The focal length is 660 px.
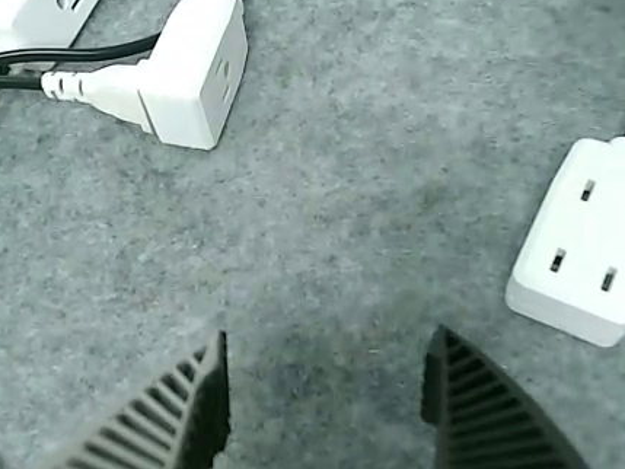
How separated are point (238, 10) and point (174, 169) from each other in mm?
57

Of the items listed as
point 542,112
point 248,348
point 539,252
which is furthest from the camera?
point 542,112

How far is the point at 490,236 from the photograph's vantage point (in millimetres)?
190

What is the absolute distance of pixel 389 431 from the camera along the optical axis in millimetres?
169

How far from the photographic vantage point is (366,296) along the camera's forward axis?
0.615 feet

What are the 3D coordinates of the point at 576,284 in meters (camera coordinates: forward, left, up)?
(0.159, -0.063, -0.012)

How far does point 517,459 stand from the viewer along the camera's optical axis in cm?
9.1

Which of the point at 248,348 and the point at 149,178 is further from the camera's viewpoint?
the point at 149,178

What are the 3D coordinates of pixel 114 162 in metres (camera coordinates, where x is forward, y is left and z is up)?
(0.225, 0.068, 0.025)

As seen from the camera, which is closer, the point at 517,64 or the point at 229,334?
the point at 229,334

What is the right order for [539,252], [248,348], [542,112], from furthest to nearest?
1. [542,112]
2. [248,348]
3. [539,252]

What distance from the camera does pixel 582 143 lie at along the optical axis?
0.588 ft

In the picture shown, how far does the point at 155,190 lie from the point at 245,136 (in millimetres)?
35

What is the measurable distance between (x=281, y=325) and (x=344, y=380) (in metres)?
0.024

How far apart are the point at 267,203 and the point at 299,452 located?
0.252 ft

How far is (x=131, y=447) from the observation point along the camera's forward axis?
0.306 ft

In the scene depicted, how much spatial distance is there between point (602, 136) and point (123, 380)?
0.158 metres

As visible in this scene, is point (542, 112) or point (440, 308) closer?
point (440, 308)

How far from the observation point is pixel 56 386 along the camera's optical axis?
0.189 m

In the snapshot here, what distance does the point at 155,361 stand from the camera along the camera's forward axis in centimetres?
18.8

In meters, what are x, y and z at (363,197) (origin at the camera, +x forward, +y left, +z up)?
(0.203, -0.016, 0.011)

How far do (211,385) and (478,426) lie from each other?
0.144 feet

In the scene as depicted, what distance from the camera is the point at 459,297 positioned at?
0.600 ft
